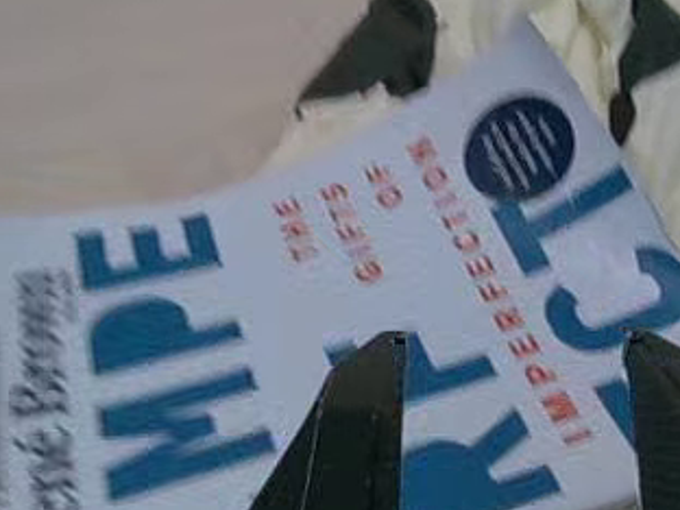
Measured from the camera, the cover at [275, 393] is 23.1 centimeters away.
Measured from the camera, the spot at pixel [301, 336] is 24.3 centimeters away.
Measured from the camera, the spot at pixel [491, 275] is 24.8 centimeters away.
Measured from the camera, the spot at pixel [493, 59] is 27.7 centimeters away.
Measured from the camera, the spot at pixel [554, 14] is 29.3 centimeters away.
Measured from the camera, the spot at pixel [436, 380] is 22.7 centimeters away.
